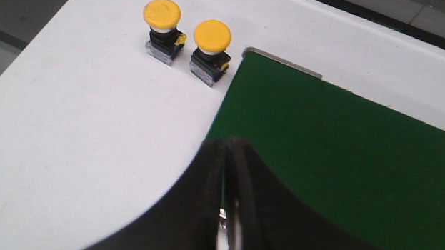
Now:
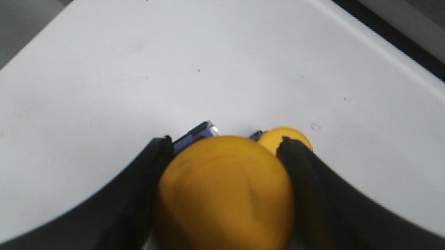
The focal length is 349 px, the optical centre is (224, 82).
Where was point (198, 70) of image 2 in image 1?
hidden
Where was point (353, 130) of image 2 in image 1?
[273, 42]
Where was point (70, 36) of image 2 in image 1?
[70, 18]
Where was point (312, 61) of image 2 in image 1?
[236, 7]
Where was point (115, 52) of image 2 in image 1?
[101, 22]
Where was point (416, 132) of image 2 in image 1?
[318, 37]
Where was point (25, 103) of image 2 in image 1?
[46, 59]
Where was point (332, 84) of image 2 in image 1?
[253, 18]
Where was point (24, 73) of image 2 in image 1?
[43, 42]
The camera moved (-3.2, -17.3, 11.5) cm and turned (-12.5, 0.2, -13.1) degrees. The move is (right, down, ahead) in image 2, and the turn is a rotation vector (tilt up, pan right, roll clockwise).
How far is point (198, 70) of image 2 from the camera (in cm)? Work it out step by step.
Match in image 1: hidden, so can't triangulate
Estimated depth ~ 29.9 cm
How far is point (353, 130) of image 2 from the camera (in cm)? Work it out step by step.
Match in image 1: (273, 42)
Lens distortion: small
Corrected for the turn = (273, 42) rotated by (12.5, -0.2, 13.1) degrees = (291, -25)
Shift in y = -25 - 130 = -155 px
Pixels from centre = -25 - 82 = -107 px
Depth = (focal length * move down - pixels from centre * move ahead) / shift = (349 * (-17.3) - (-107) * 11.5) / (-155) = (-6037.7 - (-1230.5)) / (-155) = -4807.2 / (-155) = 31.0 cm
